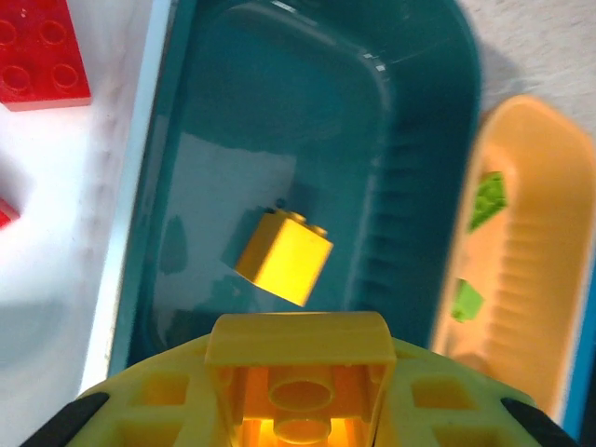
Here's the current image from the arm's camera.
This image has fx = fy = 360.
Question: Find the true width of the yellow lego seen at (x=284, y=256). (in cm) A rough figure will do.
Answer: 4 centimeters

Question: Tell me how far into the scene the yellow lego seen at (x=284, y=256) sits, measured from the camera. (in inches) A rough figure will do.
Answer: 7 inches

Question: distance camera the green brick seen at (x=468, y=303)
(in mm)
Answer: 260 millimeters

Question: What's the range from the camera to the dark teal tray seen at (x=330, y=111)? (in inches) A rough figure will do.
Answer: 9 inches

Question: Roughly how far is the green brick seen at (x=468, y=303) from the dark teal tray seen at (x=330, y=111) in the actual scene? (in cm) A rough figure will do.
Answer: 17 centimeters

